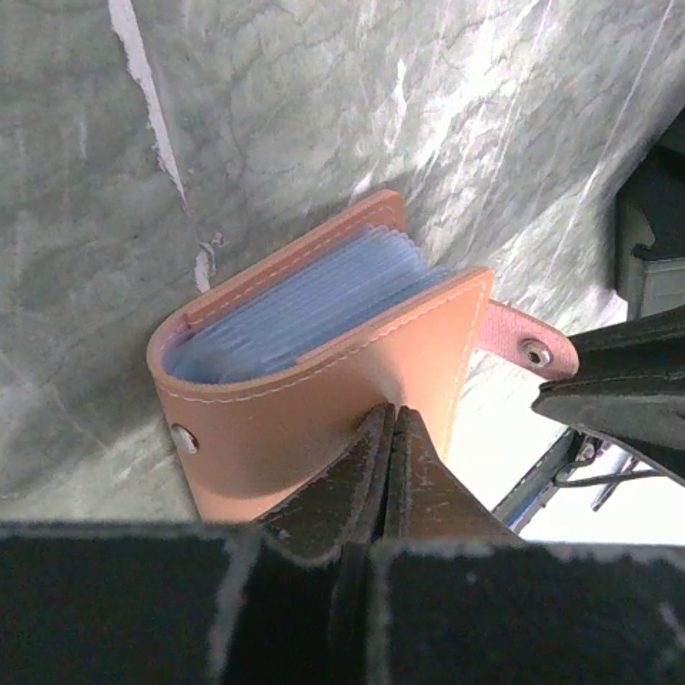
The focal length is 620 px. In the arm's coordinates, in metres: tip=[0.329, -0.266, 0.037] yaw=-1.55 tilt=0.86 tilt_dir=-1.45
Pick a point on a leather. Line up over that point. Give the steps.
Leather: pixel (274, 424)
Spot straight below the gripper: (317, 359)
Offset right in the image ≈ -0.029 m
Offset up in the image ≈ 0.023 m (measured parallel to the ground, though from here the point appears below the landing spot)
Image right, in the arm's axes = (cos(yaw), sin(yaw)) = (cos(-1.55), sin(-1.55)) = (0.021, -1.000)
Image up, in the arm's axes = (-sin(yaw), cos(yaw)) = (1.000, 0.021)
Move = offset right × image right + offset up × image up = -0.029 × (0.021, -1.000) + 0.023 × (1.000, 0.021) = (0.022, 0.029) m
Goal = tip + move = (0.329, -0.266) + (0.022, 0.029) = (0.351, -0.237) m
Length of the move = √(0.022² + 0.029²) = 0.036 m
Lined up already (within 0.02 m)? 0.036 ≥ 0.02, so no
